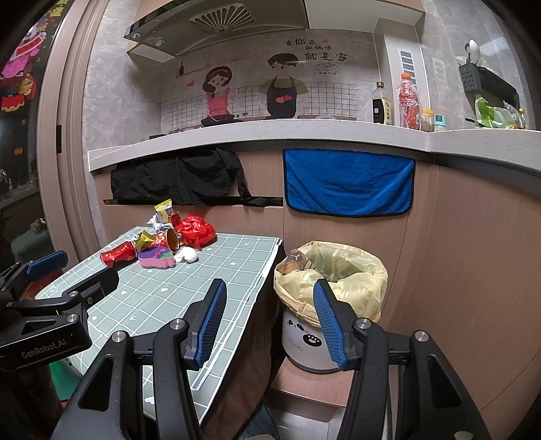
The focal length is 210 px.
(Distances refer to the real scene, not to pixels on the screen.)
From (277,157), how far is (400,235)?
1.382 ft

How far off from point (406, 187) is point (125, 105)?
1.41 meters

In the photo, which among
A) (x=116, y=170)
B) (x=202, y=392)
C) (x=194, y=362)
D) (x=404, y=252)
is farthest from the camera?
(x=116, y=170)

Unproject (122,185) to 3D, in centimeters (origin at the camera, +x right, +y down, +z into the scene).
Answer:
(-62.6, -18.6, 70.8)

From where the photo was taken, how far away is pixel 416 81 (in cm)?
58.2

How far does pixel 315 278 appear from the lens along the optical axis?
394 millimetres

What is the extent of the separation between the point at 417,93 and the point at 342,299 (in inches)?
31.70

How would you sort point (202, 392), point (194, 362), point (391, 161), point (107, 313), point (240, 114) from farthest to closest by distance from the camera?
point (240, 114), point (391, 161), point (107, 313), point (202, 392), point (194, 362)

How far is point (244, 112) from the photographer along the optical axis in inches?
41.17

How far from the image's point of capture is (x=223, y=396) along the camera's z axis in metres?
0.21

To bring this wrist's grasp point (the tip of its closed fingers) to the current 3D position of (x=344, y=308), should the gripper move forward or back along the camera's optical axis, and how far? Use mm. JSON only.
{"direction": "back", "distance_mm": 40}

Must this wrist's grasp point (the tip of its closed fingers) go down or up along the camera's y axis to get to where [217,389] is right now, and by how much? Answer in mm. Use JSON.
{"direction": "down", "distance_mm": 168}

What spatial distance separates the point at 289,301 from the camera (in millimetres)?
420

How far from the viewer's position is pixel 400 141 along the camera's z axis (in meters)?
0.42

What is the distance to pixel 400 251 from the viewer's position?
542 millimetres

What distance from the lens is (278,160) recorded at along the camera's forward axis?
1.783 feet

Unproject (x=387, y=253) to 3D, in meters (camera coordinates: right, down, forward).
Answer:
(0.355, 0.073, 0.555)

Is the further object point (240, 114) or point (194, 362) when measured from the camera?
point (240, 114)

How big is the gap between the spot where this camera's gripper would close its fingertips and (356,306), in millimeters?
298

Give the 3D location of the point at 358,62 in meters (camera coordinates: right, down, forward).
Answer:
(0.483, -0.904, 0.779)

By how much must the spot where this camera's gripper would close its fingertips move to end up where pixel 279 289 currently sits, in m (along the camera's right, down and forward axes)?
(0.021, 0.095, 0.315)

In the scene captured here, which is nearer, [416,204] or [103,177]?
[416,204]

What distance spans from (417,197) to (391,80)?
62.1 centimetres

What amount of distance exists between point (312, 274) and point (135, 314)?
359 mm

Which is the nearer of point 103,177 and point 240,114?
point 103,177

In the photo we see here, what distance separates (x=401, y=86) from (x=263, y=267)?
0.85 meters

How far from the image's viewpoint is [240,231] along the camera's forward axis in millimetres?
649
